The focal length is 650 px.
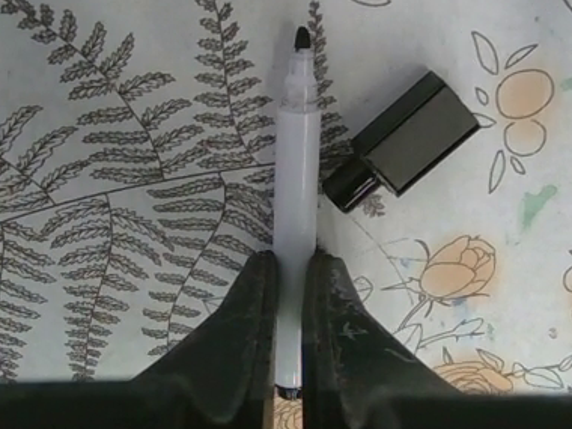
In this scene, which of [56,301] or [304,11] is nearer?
[304,11]

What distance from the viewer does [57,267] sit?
0.486ft

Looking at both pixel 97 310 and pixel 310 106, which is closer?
pixel 310 106

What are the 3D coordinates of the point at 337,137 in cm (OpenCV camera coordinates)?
(1.1, -1.7, 13.9)

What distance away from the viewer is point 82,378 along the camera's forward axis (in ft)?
0.53

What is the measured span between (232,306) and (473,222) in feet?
0.22

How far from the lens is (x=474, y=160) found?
5.61 inches

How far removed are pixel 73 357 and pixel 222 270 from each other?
43mm

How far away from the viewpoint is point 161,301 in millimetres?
153

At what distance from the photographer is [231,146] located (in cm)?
13.9

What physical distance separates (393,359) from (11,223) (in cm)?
9.5

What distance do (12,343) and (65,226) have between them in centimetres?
3.4

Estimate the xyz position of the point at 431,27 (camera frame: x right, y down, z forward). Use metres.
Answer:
(0.030, -0.038, 0.130)

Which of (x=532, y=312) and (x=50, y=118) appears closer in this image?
(x=50, y=118)

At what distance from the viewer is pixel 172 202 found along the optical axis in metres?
0.14

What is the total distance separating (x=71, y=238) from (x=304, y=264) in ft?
0.17

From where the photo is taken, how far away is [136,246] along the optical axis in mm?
147

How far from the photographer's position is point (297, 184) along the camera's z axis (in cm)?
13.5

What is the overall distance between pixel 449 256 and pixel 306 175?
0.139 ft

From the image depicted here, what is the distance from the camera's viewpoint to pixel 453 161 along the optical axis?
0.467 ft

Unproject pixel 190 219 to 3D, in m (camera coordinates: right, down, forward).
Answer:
(-0.021, 0.001, 0.145)
